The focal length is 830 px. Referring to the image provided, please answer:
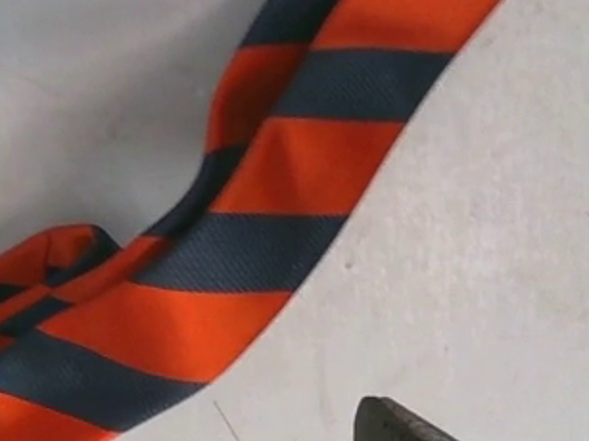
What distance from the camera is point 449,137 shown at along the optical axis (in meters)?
0.255

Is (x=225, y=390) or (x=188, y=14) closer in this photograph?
(x=188, y=14)

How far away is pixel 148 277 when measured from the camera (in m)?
0.188

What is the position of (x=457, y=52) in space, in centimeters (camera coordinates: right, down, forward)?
(4.2, -4.4, 23.8)

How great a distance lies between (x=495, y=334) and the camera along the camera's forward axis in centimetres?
28.4

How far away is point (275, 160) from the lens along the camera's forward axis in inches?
8.00

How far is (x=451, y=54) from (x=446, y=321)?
87 mm

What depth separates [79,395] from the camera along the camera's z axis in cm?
19.6

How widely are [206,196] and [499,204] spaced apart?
110mm

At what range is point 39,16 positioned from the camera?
0.692ft

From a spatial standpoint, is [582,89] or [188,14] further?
[582,89]

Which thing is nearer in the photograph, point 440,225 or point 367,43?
point 367,43

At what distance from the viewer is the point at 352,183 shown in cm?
21.8

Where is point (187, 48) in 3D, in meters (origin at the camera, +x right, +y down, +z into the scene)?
(-0.029, -0.045, 0.225)

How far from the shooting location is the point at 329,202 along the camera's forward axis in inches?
8.39

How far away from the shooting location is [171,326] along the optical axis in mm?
193

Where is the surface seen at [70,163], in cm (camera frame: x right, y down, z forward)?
(-6.2, -1.6, 22.5)

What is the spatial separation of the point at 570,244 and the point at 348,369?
0.263 ft

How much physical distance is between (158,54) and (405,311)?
0.113m

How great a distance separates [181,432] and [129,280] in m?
0.092

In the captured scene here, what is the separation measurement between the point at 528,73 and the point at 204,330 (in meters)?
0.125
